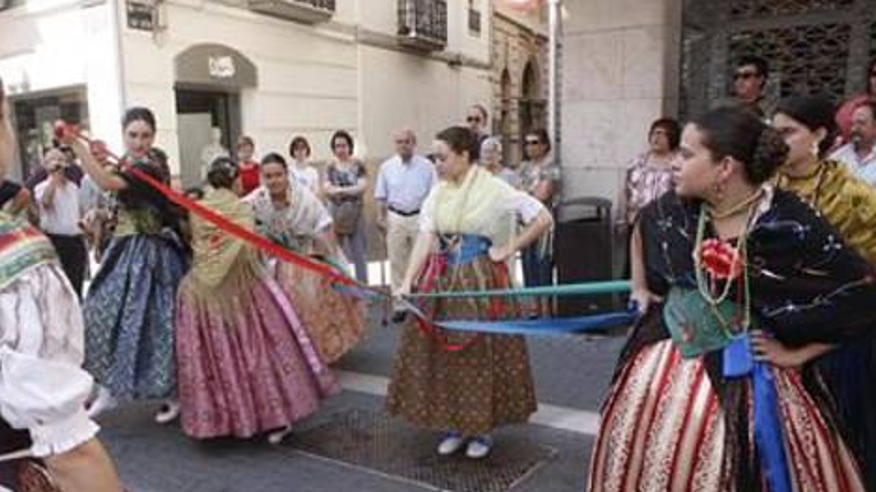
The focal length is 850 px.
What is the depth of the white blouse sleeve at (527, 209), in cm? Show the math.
Edges: (514, 194), (536, 218)
True span ≈ 15.3 cm
Apparent span = √((536 − 514)² + (218 − 194)²) = 33 px
Distance from the camera = focal length × true span / apparent span = 850 × 15.3 / 33 = 394.1 cm
